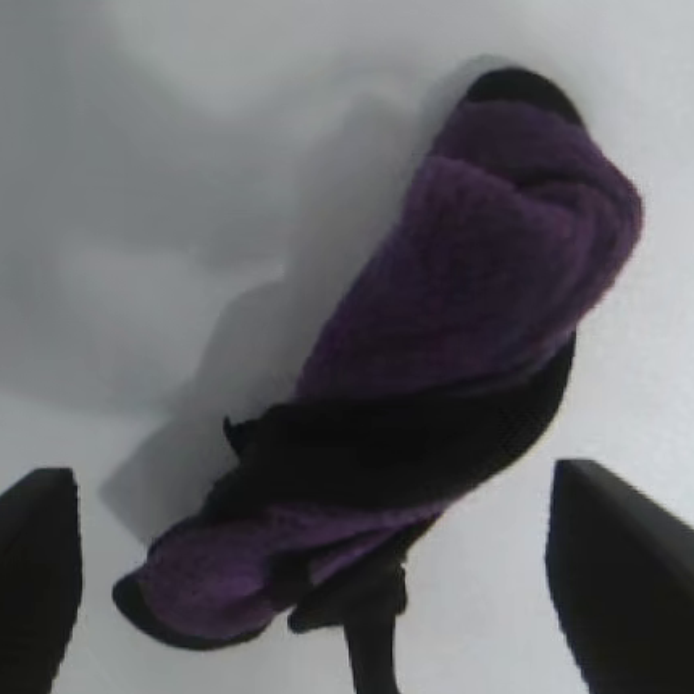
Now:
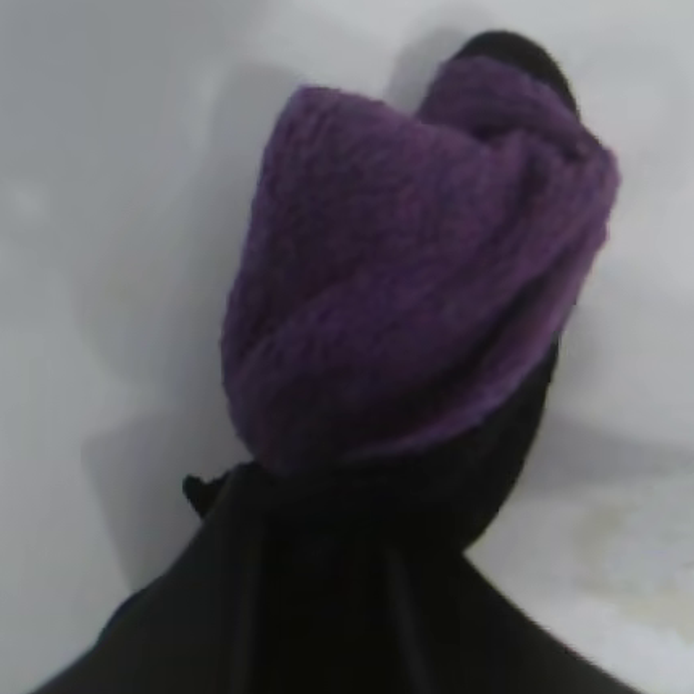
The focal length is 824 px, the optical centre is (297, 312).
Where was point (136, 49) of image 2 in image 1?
out of view
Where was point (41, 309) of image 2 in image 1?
out of view
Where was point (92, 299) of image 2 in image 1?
out of view
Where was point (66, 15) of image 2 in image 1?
out of view
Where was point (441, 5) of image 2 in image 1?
out of view
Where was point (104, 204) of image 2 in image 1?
out of view
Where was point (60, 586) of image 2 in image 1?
out of view
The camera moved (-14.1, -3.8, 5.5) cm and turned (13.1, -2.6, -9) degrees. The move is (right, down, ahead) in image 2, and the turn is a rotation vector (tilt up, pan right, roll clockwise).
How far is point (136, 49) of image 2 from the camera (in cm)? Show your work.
Same point in image 1: out of view, so can't triangulate
Depth ≈ 14.9 cm
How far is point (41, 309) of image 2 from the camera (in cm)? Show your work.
Same point in image 1: out of view, so can't triangulate
Depth ≈ 15.2 cm
